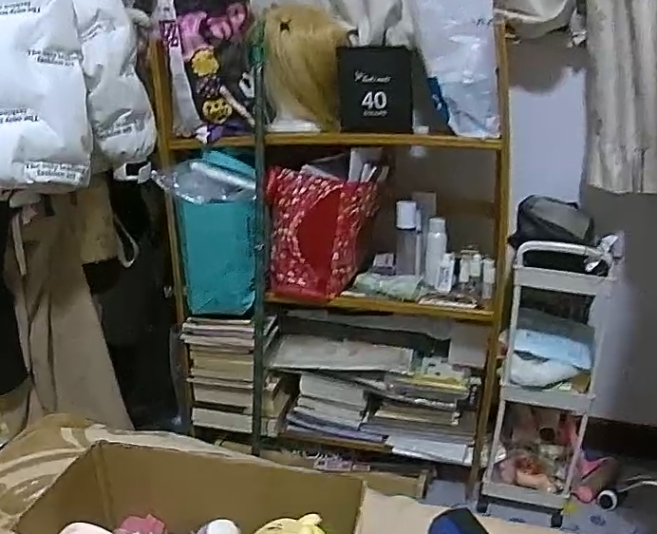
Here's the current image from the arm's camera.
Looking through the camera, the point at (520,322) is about 1176 mm away.
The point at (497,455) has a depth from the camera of 1217 mm.
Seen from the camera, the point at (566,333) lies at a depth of 1161 mm.
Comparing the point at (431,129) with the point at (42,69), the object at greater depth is the point at (431,129).
